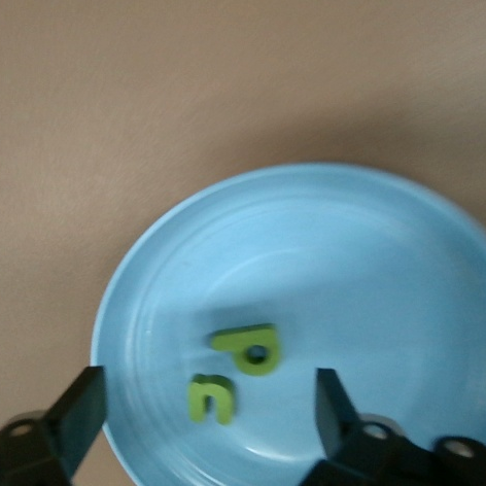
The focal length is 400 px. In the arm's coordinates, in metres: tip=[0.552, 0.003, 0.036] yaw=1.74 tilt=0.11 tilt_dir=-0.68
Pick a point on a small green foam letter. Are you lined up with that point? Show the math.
Small green foam letter: pixel (207, 387)
Going straight down, the gripper lands at: (221, 352)
Offset right in the picture ≈ -0.007 m
Offset up in the picture ≈ -0.016 m
Picture right, in the arm's axes = (cos(yaw), sin(yaw)) = (cos(1.74), sin(1.74)) = (-0.168, 0.986)
Picture up, in the arm's axes = (-sin(yaw), cos(yaw)) = (-0.986, -0.168)
Move = offset right * picture right + offset up * picture up = -0.007 * (-0.168, 0.986) + (-0.016) * (-0.986, -0.168) = (0.017, -0.004) m
Goal = tip + move = (0.552, 0.003) + (0.017, -0.004) = (0.569, -0.001) m
Distance to move = sqrt(0.017^2 + (-0.004)^2) = 0.017 m
Lined up (within 0.02 m)? 0.017 < 0.02, so yes
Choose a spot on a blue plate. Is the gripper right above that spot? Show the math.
Blue plate: pixel (383, 287)
Going straight down, the gripper lands at: (221, 352)
Offset right in the picture ≈ 0.079 m
Offset up in the picture ≈ 0.035 m
Picture right, in the arm's axes = (cos(yaw), sin(yaw)) = (cos(1.74), sin(1.74)) = (-0.168, 0.986)
Picture up, in the arm's axes = (-sin(yaw), cos(yaw)) = (-0.986, -0.168)
Move = offset right * picture right + offset up * picture up = 0.079 * (-0.168, 0.986) + 0.035 * (-0.986, -0.168) = (-0.048, 0.072) m
Goal = tip + move = (0.552, 0.003) + (-0.048, 0.072) = (0.504, 0.075) m
Distance to move = sqrt((-0.048)^2 + 0.072^2) = 0.087 m
Lined up (within 0.02 m)? 0.087 >= 0.02, so no
